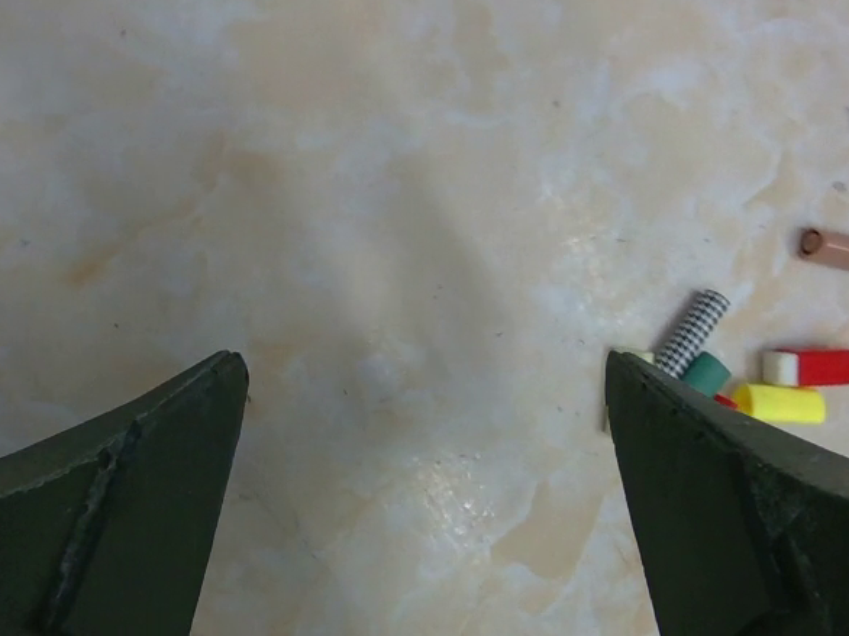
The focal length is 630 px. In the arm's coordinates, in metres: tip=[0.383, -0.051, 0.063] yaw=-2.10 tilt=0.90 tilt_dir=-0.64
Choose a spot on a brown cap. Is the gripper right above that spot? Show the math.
Brown cap: pixel (845, 249)
Where the gripper would land: (401, 352)
Offset right in the picture: about 0.158 m
Offset up in the picture: about 0.035 m
Picture right, in the arm's axes = (cos(yaw), sin(yaw)) = (cos(-2.10), sin(-2.10)) = (-0.505, -0.863)
Picture up, in the arm's axes = (-sin(yaw), cos(yaw)) = (0.863, -0.505)
Move = offset right * picture right + offset up * picture up = 0.158 * (-0.505, -0.863) + 0.035 * (0.863, -0.505) = (-0.050, -0.154) m
New position = tip + move = (0.383, -0.051) + (-0.050, -0.154) = (0.333, -0.205) m
Distance to move = sqrt((-0.050)^2 + (-0.154)^2) = 0.162 m
Lined up (within 0.02 m)? 0.162 >= 0.02, so no
